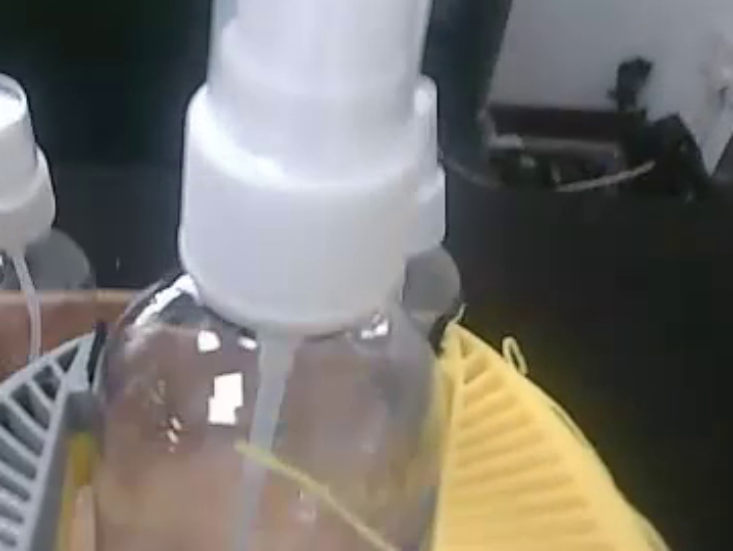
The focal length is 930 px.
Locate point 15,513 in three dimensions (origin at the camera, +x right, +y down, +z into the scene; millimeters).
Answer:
(-35, 24, 91)

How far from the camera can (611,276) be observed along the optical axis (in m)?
0.415

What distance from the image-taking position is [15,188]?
19.9 centimetres

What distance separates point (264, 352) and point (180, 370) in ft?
0.035

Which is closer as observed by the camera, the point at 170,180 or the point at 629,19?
the point at 170,180

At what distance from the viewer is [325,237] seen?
0.089 metres

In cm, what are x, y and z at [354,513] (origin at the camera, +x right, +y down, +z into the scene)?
(-0.2, 2.6, 10.6)

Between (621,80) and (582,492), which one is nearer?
(582,492)

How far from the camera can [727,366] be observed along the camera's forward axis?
0.379 m

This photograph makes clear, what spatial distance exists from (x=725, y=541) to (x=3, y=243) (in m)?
0.237

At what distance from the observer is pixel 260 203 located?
8.7 centimetres

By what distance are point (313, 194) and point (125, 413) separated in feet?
0.126

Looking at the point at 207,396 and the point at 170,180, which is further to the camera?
the point at 170,180

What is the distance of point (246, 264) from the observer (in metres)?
0.091

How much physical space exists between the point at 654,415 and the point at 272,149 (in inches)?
11.61

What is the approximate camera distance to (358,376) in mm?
102

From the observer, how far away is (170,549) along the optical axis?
0.108 meters
